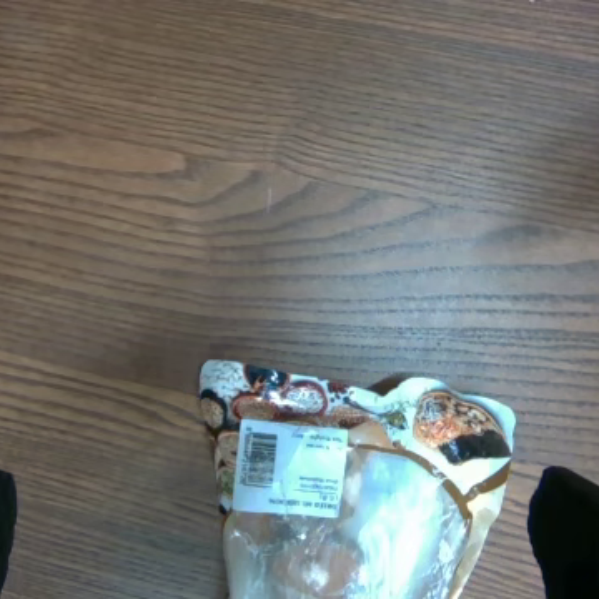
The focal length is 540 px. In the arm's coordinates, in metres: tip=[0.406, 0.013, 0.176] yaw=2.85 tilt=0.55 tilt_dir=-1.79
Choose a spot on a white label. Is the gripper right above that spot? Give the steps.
White label: pixel (290, 456)
Going straight down, the gripper lands at: (278, 406)
Error right in the picture ≈ 0.006 m
Error up in the picture ≈ -0.022 m
Picture right, in the arm's axes = (cos(yaw), sin(yaw)) = (cos(2.85), sin(2.85)) = (-0.958, 0.287)
Picture up, in the arm's axes = (-sin(yaw), cos(yaw)) = (-0.287, -0.958)
Move = error right × picture right + error up × picture up = 0.006 × (-0.958, 0.287) + (-0.022) × (-0.287, -0.958) = (0.001, 0.023) m
Target = tip + move = (0.406, 0.013) + (0.001, 0.023) = (0.407, 0.036) m
Length of the move = √(0.001² + 0.023²) = 0.023 m
Lined up (within 0.02 m)? 0.023 ≥ 0.02, so no
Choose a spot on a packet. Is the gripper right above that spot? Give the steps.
Packet: pixel (360, 473)
Going straight down, the gripper lands at: (278, 406)
Error right in the picture ≈ 0.038 m
Error up in the picture ≈ -0.029 m
Picture right, in the arm's axes = (cos(yaw), sin(yaw)) = (cos(2.85), sin(2.85)) = (-0.958, 0.287)
Picture up, in the arm's axes = (-sin(yaw), cos(yaw)) = (-0.287, -0.958)
Move = error right × picture right + error up × picture up = 0.038 × (-0.958, 0.287) + (-0.029) × (-0.287, -0.958) = (-0.028, 0.039) m
Target = tip + move = (0.406, 0.013) + (-0.028, 0.039) = (0.378, 0.052) m
Length of the move = √((-0.028)² + 0.039²) = 0.048 m
Lined up (within 0.02 m)? 0.048 ≥ 0.02, so no
